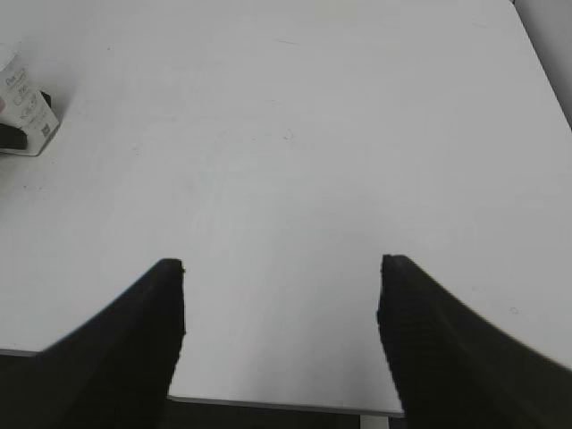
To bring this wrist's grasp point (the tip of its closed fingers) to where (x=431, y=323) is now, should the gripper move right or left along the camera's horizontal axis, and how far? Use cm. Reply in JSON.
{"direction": "right", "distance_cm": 2.9}

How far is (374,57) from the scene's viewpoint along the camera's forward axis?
0.520m

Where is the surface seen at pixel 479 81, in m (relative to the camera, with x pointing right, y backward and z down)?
(0.215, -0.495, -0.130)

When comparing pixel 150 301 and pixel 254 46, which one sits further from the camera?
pixel 254 46

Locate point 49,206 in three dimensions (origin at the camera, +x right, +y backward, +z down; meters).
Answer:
(-0.214, -0.398, 0.007)

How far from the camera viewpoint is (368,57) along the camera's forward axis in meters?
0.520

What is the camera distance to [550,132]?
45.1cm

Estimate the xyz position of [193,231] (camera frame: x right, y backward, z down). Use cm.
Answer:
(-8.2, -37.8, 2.9)

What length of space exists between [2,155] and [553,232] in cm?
51.6

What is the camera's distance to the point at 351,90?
489 mm

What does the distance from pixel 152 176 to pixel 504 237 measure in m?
0.322

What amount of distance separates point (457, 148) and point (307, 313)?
231mm

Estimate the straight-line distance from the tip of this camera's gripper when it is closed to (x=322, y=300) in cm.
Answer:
22.8

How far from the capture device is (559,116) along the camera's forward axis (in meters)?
0.465

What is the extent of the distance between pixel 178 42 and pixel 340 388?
43.1cm

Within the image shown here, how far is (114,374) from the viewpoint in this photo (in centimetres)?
7.5

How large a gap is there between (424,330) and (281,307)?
255mm

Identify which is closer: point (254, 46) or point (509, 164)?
point (509, 164)

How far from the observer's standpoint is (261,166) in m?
0.425

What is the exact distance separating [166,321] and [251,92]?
1.351ft

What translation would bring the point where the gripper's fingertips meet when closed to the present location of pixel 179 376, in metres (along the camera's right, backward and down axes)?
(-0.074, -0.184, 0.098)

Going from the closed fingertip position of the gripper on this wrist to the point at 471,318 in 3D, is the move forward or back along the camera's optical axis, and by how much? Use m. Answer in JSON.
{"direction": "back", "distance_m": 0.034}

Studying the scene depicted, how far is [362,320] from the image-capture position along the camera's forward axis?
33.2 cm

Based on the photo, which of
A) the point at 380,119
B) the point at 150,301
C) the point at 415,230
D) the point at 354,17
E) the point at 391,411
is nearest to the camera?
the point at 150,301

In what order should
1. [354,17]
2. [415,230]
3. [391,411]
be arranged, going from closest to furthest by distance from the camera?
1. [391,411]
2. [415,230]
3. [354,17]

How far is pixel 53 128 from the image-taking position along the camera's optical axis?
0.453 meters

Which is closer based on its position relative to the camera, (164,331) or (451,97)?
(164,331)
